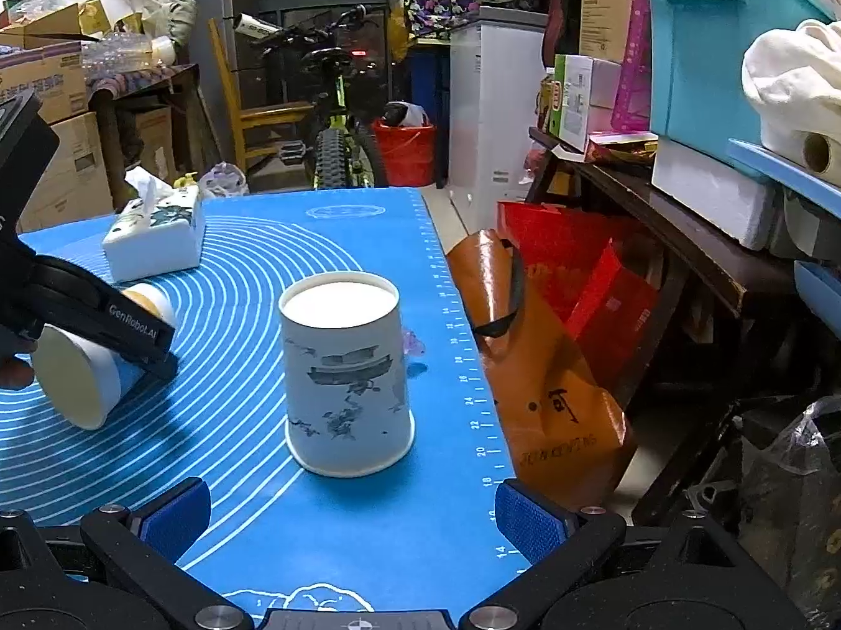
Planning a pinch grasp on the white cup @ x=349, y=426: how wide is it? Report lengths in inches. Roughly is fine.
That'd be about 2 inches.
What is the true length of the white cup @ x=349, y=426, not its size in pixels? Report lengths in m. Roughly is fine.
Probably 0.10 meters.
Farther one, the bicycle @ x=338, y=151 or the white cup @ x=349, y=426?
It would be the bicycle.
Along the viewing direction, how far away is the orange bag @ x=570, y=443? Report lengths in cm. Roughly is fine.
It's about 58 centimeters away.
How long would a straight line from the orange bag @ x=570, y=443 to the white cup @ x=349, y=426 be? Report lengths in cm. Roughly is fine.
roughly 48 centimeters
